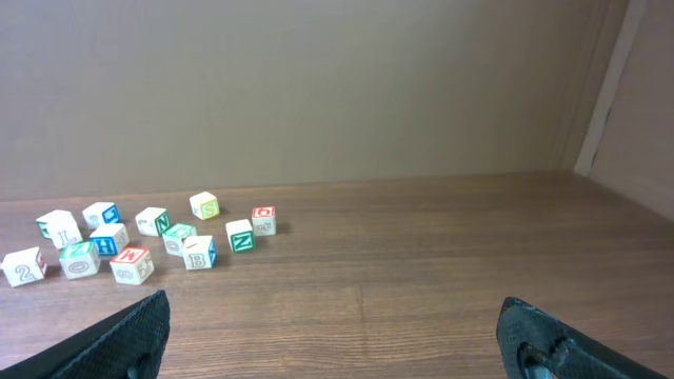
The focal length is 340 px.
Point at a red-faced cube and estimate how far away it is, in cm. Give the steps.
Location: (132, 264)
Endpoints: (126, 247), (138, 284)
Size in the image = √((138 − 126)² + (284 − 247)²) = 39 px
True size ≈ 4.6 cm
Depth = focal length × true size ÷ size in the image = 340 × 4.6 ÷ 39 = 40.1 cm
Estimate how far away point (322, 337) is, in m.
0.318
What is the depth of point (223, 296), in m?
0.370
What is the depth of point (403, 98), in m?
0.586
